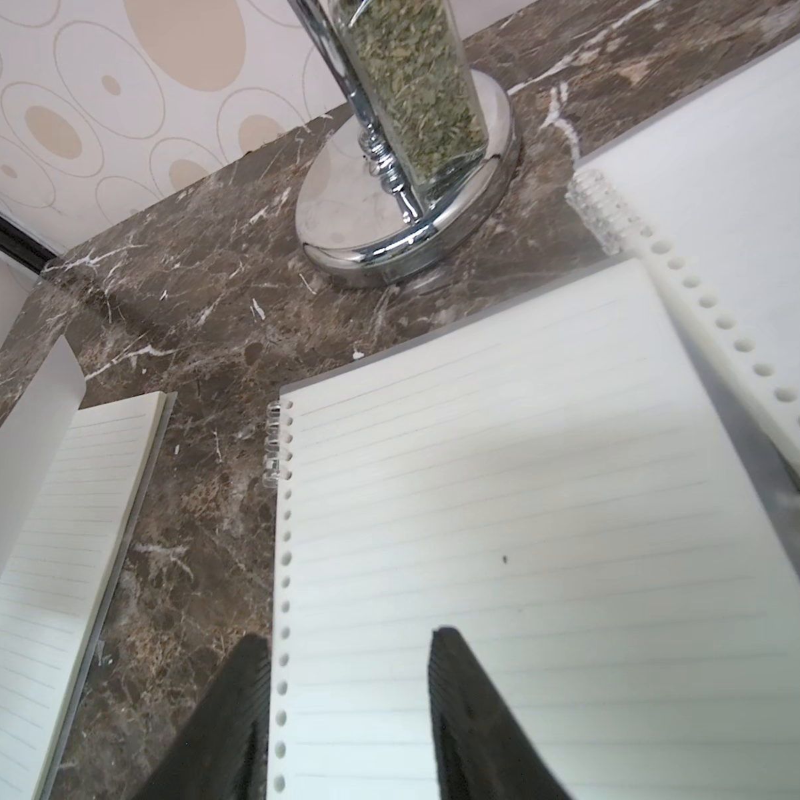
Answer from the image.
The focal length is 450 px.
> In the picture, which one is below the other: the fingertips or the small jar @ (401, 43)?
The fingertips appear below the small jar @ (401, 43) in the picture.
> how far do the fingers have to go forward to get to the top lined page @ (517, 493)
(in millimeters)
72 millimeters or so.
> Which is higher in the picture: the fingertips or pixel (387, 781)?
In the picture, the fingertips appear higher than pixel (387, 781).
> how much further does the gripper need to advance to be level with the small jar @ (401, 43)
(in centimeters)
The small jar @ (401, 43) is 16.1 centimeters ahead.
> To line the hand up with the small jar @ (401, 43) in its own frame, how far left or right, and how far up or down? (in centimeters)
Shift 2.0 centimeters to the right and 12.7 centimeters up.
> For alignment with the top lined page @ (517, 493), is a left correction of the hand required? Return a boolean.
false
